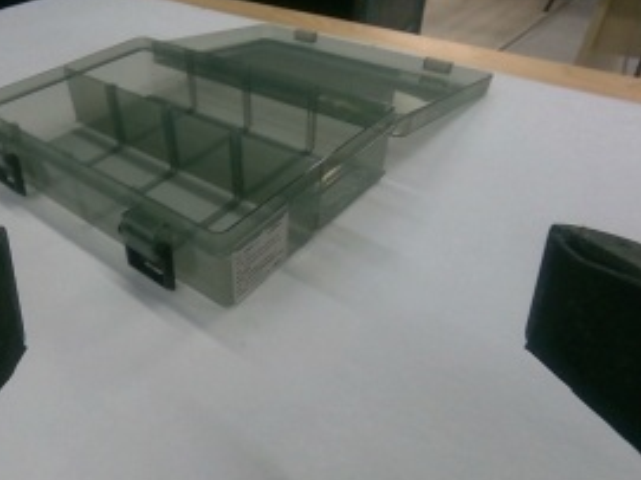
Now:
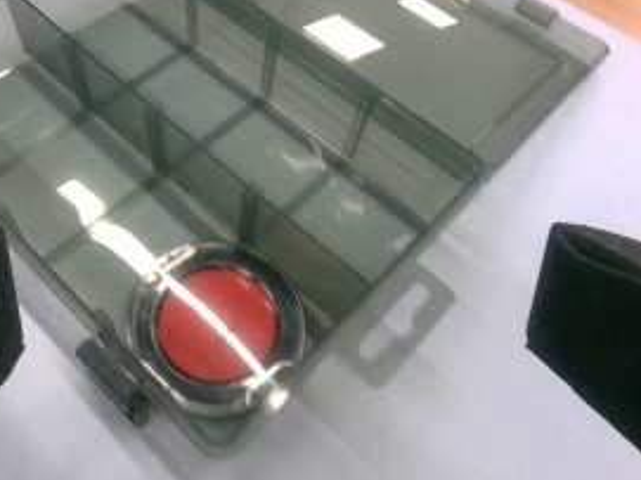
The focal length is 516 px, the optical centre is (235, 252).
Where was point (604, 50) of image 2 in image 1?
[488, 76]
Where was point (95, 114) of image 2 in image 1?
[128, 145]
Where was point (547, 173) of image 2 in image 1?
[464, 145]
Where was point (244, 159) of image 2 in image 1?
hidden
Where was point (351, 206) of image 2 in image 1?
hidden
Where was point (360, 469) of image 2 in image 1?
[339, 308]
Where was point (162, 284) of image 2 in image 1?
hidden
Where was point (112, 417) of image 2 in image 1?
[144, 293]
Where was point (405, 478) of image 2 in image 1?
[376, 311]
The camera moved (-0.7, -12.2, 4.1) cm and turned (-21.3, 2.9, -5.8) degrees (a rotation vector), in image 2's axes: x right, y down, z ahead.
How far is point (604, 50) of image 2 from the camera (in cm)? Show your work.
In image 1: (488, 76)
Lens distortion: small
Corrected for the turn = (488, 76) rotated by (21.3, -2.9, 5.8) degrees = (538, -139)
Shift in y = -139 - 50 = -189 px
Pixels from centre = -139 - 252 = -391 px
Depth = (focal length · move down - pixels from centre · move ahead) / shift = (516 · (-12.2) - (-391) · 4.1) / (-189) = (-6295.2 - (-1603.1)) / (-189) = -4692.1 / (-189) = 24.8 cm
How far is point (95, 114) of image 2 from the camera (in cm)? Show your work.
In image 1: (128, 145)
Lens distortion: small
Corrected for the turn = (128, 145) rotated by (21.3, -2.9, 5.8) degrees = (104, -101)
Shift in y = -101 - 114 = -215 px
Pixels from centre = -101 - 252 = -353 px
Depth = (focal length · move down - pixels from centre · move ahead) / shift = (516 · (-12.2) - (-353) · 4.1) / (-215) = (-6295.2 - (-1447.3)) / (-215) = -4847.9 / (-215) = 22.5 cm
